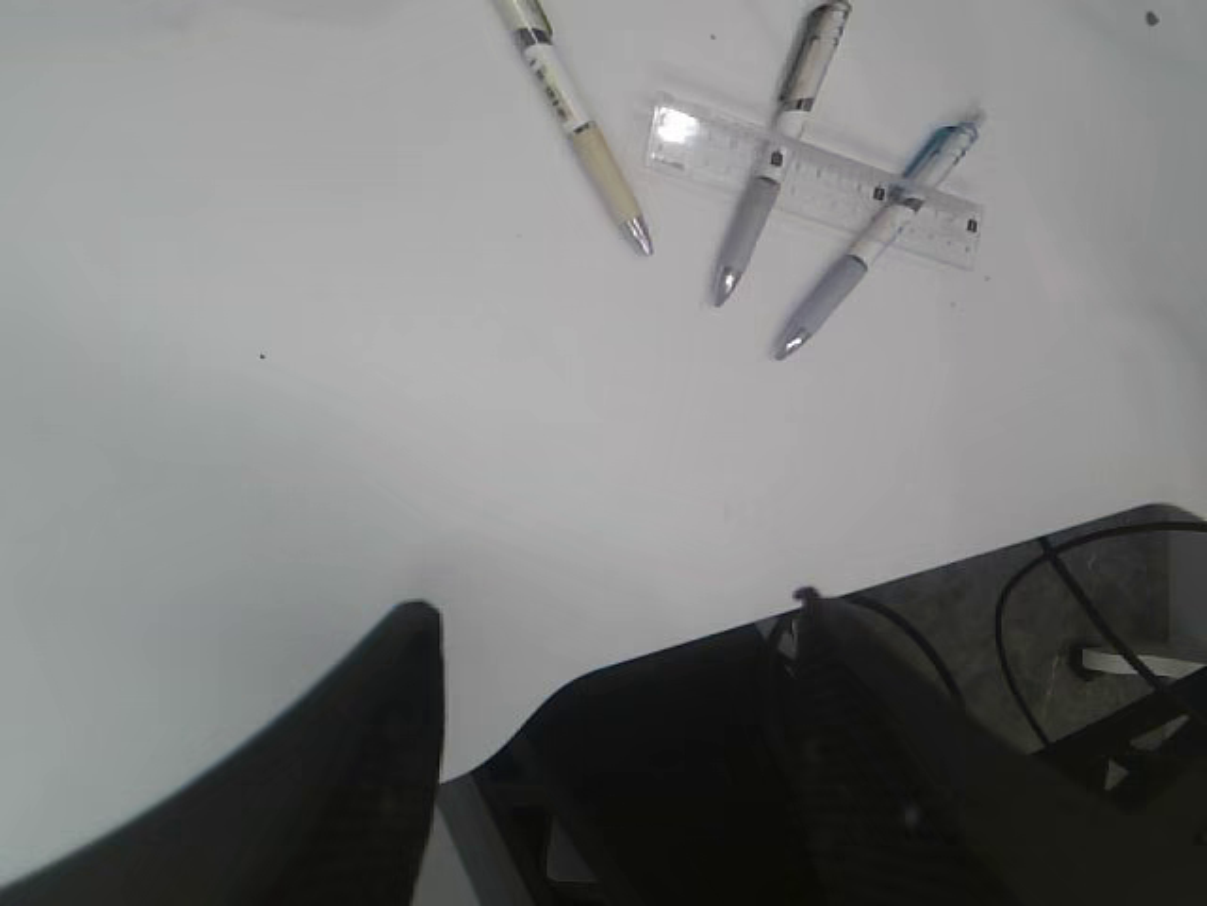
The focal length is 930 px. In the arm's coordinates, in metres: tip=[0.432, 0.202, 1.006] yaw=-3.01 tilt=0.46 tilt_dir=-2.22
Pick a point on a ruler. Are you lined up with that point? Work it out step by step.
Ruler: at (698, 146)
Going straight down, the gripper lands at: (403, 476)
Error right in the picture ≈ 0.117 m
Error up in the picture ≈ 0.132 m
Picture right, in the arm's axes = (cos(yaw), sin(yaw)) = (cos(-3.01), sin(-3.01)) = (-0.991, -0.131)
Picture up, in the arm's axes = (-sin(yaw), cos(yaw)) = (0.131, -0.991)
Move = error right × picture right + error up × picture up = 0.117 × (-0.991, -0.131) + 0.132 × (0.131, -0.991) = (-0.099, -0.146) m
New position = tip + move = (0.432, 0.202) + (-0.099, -0.146) = (0.333, 0.056) m
Distance to move = √((-0.099)² + (-0.146)²) = 0.176 m
Lined up (within 0.02 m)? 0.176 ≥ 0.02, so no
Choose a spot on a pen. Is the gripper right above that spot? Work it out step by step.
Pen: at (555, 74)
Going straight down, the gripper lands at: (403, 476)
Error right in the picture ≈ 0.055 m
Error up in the picture ≈ 0.151 m
Picture right, in the arm's axes = (cos(yaw), sin(yaw)) = (cos(-3.01), sin(-3.01)) = (-0.991, -0.131)
Picture up, in the arm's axes = (-sin(yaw), cos(yaw)) = (0.131, -0.991)
Move = error right × picture right + error up × picture up = 0.055 × (-0.991, -0.131) + 0.151 × (0.131, -0.991) = (-0.035, -0.157) m
New position = tip + move = (0.432, 0.202) + (-0.035, -0.157) = (0.397, 0.045) m
Distance to move = √((-0.035)² + (-0.157)²) = 0.161 m
Lined up (within 0.02 m)? 0.161 ≥ 0.02, so no
